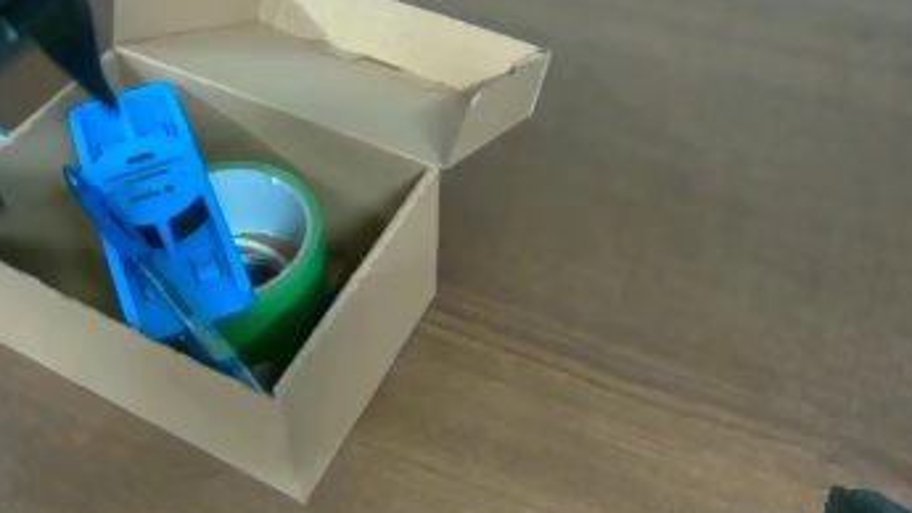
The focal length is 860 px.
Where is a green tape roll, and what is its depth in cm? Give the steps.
Pixel: (270, 207)
Opposite edges: (265, 166), (275, 364)
Apparent size = sqrt((275 - 265)^2 + (364 - 166)^2) = 198 px
True size ≈ 9.7 cm
Distance = focal length * true size / apparent size = 860 * 9.7 / 198 = 42.1 cm
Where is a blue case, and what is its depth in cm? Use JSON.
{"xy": [136, 146], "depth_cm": 40.1}
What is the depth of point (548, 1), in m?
0.646
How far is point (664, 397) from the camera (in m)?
0.428
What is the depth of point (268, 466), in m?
0.385
